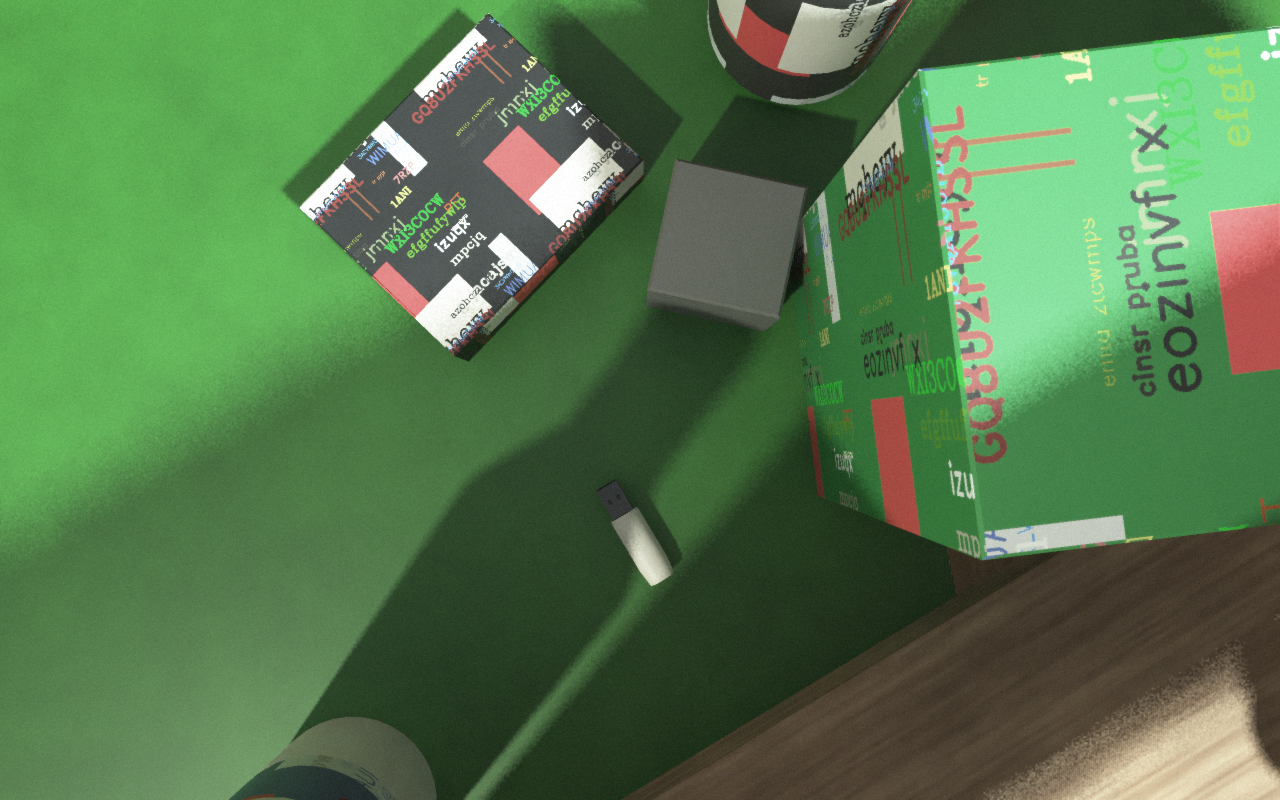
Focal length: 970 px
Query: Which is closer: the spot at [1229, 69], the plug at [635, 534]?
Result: The spot at [1229, 69].
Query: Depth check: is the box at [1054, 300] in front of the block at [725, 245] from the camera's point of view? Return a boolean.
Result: True
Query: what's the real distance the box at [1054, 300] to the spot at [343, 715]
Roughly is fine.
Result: 0.28 metres.
